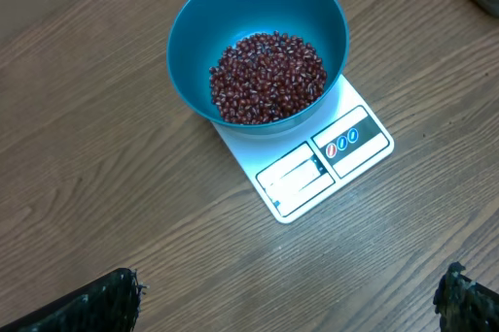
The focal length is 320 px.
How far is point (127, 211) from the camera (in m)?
0.368
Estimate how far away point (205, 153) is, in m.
0.376
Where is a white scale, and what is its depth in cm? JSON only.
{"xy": [302, 161], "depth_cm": 34.2}
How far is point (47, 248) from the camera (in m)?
0.366
